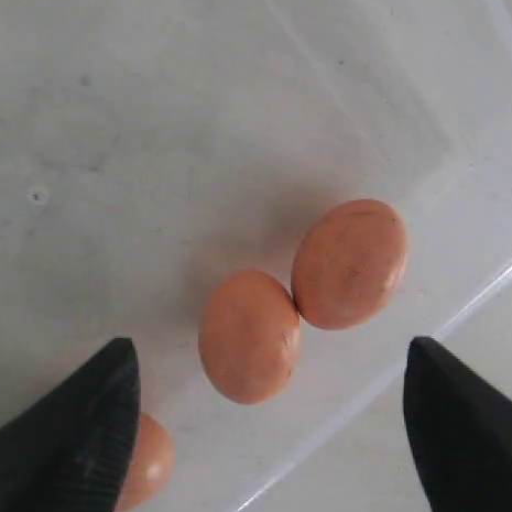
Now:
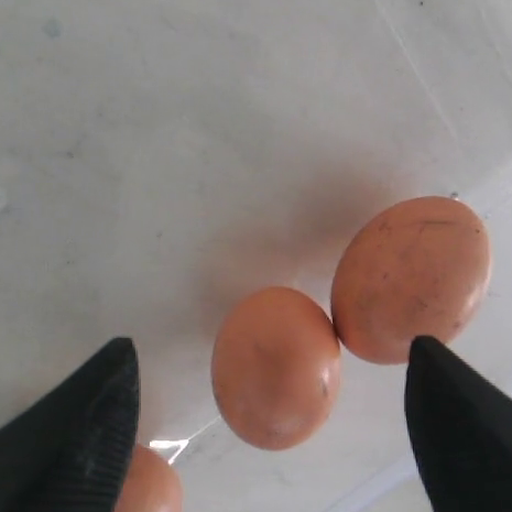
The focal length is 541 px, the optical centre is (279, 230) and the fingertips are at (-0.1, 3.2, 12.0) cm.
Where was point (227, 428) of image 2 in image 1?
[211, 388]
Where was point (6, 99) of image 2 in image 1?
[51, 128]
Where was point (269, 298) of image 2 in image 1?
[242, 279]
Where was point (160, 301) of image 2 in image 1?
[156, 285]
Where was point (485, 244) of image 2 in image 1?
[400, 229]
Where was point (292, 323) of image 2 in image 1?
[261, 299]
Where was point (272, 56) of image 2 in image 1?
[239, 99]
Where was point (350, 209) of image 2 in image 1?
[304, 212]
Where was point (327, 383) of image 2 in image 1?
[290, 347]
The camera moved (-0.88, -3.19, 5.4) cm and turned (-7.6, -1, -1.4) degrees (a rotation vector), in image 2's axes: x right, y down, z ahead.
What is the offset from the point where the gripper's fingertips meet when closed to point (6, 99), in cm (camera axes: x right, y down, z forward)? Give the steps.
Match in image 1: (51, 128)
Lens distortion: small
With the camera's turn undone = (51, 128) rotated by (7.6, 1, 1.4) degrees = (58, 47)
Parallax in x = 58 − 6 = 52 px
Pixels from centre = 58 − 279 = -221 px
Depth = (focal length × move right − pixels from centre × move ahead) / parallax = (541 × (-0.88) − (-221) × 5.4) / 52 = (-476.08 − (-1193.4)) / 52 = 717.32 / 52 = 13.8 cm
Right of the camera = (x − centre x) × depth / focal length = (6 − 279) × 13.8 / 541 = -7.0 cm
Down from the camera = (y − centre y) × depth / focal length = (99 − 230) × 13.8 / 541 = -3.3 cm
From the fingertips = (right, down, depth) − fingertips = (-7.0, -3.3, 13.8) − (-0.1, 3.2, 12.0) = (-6.9, -6.5, 1.8) cm
Would the fingertips close on that exact spot? no
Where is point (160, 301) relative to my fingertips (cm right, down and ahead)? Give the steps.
Match in image 1: (156, 285)
Lens distortion: small
With the camera's turn undone = (156, 285) rotated by (7.6, 1, 1.4) degrees = (166, 210)
Parallax in y = 210 − 301 = -91 px
Pixels from centre = 210 − 230 = -20 px
Depth = (focal length × move down − pixels from centre × move ahead) / parallax = (541 × (-3.19) − (-20) × 5.4) / (-91) = (-1725.79 − (-108)) / (-91) = -1617.79 / (-91) = 17.8 cm
Right of the camera = (x − centre x) × depth / focal length = (160 − 279) × 17.8 / 541 = -3.9 cm
Down from the camera = (y − centre y) × depth / focal length = (301 − 230) × 17.8 / 541 = 2.3 cm
From the fingertips = (right, down, depth) − fingertips = (-3.9, 2.3, 17.8) − (-0.1, 3.2, 12.0) = (-3.8, -0.9, 5.8) cm
Would the fingertips close on that exact spot? no
